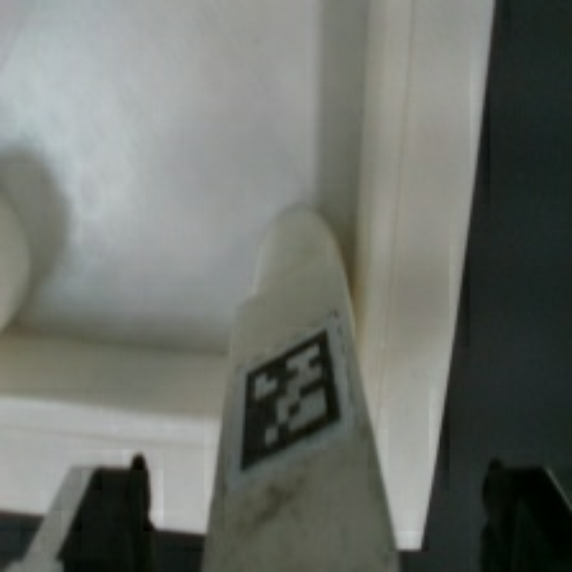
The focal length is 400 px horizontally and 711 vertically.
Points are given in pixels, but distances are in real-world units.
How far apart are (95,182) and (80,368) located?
3.8 cm

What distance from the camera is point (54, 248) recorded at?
14.4 cm

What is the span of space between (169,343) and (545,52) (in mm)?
141

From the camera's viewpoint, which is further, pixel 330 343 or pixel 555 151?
pixel 555 151

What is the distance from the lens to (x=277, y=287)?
4.46 inches

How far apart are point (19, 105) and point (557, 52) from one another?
176 mm

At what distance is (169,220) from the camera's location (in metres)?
0.141

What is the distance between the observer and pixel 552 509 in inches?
2.85

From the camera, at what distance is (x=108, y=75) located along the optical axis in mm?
130

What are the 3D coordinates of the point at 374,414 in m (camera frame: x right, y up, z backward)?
(0.027, -0.024, -0.129)

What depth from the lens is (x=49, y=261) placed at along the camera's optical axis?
0.474 feet

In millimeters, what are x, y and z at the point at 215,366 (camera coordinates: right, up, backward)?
(-28, -18, -149)

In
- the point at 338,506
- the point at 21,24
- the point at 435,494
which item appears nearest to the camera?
the point at 338,506

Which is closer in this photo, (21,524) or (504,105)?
(504,105)

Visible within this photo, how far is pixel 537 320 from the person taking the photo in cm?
15.3

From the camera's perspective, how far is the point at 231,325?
150mm

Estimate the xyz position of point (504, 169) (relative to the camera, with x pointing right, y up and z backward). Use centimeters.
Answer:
(7.4, 2.2, -14.0)

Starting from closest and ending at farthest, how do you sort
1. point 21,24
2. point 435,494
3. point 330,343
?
point 330,343
point 21,24
point 435,494

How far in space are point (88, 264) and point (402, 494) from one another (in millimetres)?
119

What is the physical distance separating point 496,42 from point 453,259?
47 mm

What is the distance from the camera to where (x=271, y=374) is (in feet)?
0.300

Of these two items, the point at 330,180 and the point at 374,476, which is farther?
the point at 330,180

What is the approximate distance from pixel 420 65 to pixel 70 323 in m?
0.130
